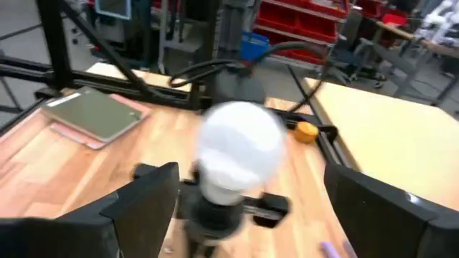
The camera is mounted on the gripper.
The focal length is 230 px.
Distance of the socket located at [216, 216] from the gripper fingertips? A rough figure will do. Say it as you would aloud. nine centimetres
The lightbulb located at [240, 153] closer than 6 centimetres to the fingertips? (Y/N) Y
